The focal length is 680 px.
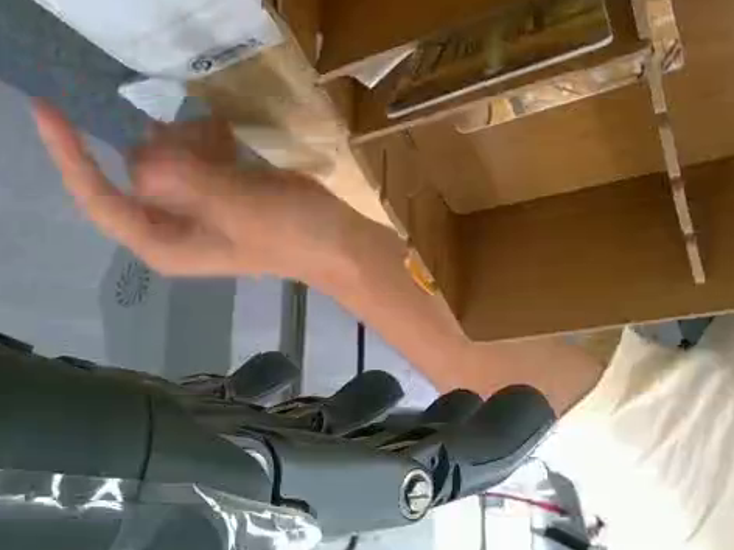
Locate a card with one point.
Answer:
(499, 47)

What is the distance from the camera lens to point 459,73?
16.5 cm

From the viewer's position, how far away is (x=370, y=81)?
22.3 centimetres

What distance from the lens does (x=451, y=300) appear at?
0.943 feet

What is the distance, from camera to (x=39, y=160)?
198.4 cm

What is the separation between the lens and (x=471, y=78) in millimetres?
159

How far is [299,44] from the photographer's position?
0.21m
